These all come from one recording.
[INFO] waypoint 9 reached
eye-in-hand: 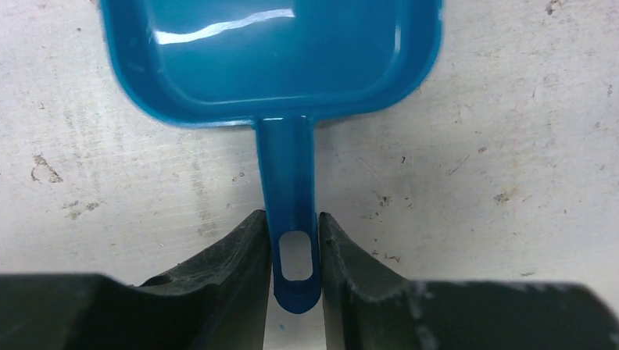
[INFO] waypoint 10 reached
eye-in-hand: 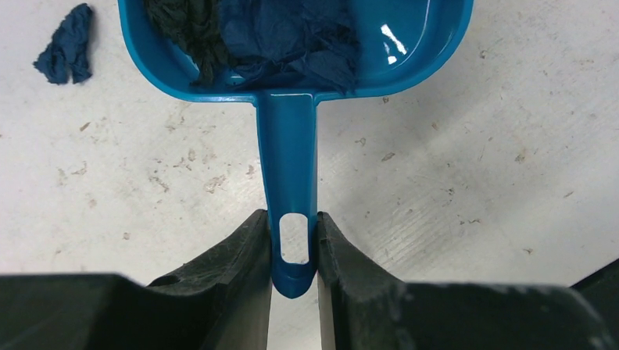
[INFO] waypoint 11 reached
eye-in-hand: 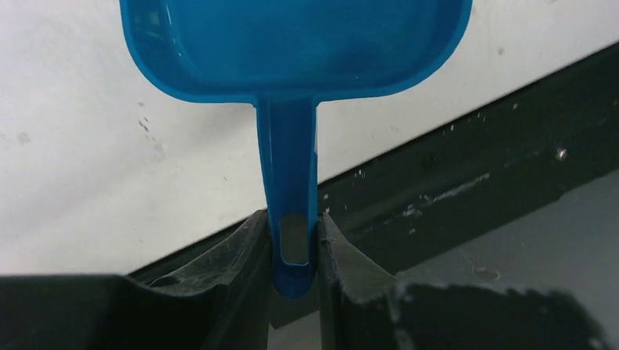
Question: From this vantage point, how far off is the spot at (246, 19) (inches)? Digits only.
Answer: 4.4

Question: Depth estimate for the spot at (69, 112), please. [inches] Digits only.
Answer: 9.3

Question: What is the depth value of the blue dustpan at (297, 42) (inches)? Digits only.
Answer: 4.5

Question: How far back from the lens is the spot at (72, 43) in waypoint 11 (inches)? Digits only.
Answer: 8.6

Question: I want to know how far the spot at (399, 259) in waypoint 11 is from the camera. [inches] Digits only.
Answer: 13.6

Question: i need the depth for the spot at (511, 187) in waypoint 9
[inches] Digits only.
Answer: 6.1

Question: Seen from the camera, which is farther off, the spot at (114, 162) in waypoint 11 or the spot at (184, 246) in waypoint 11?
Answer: spot at (184, 246) in waypoint 11

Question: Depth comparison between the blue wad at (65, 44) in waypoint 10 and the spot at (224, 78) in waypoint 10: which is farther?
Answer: blue wad at (65, 44) in waypoint 10

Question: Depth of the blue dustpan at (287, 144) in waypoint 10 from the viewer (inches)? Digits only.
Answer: 4.6

